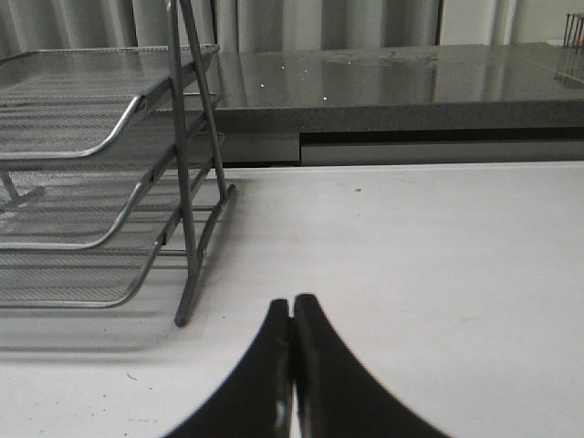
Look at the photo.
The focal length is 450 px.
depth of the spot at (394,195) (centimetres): 60.0
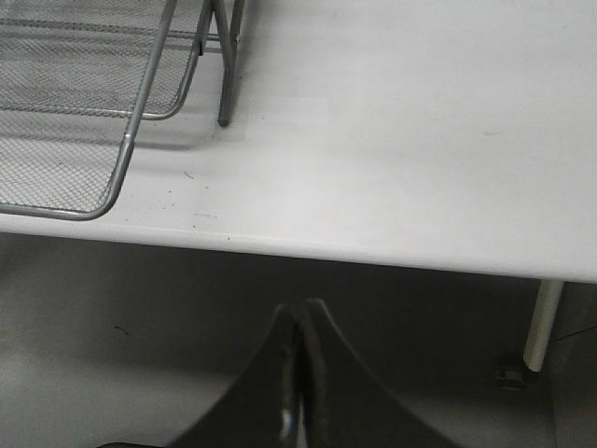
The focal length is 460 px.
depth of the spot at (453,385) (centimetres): 103.3
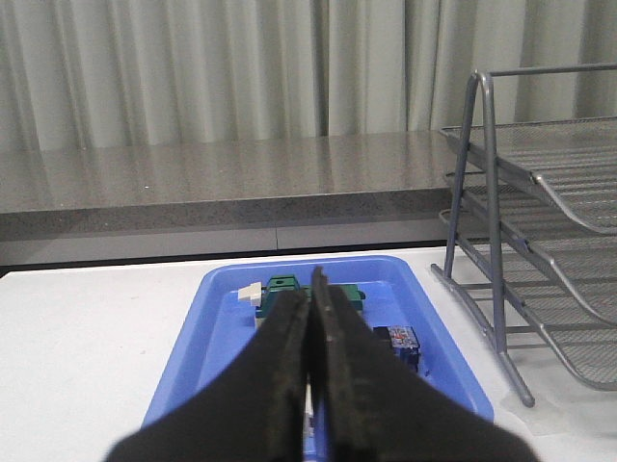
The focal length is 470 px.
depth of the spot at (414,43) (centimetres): 126.7
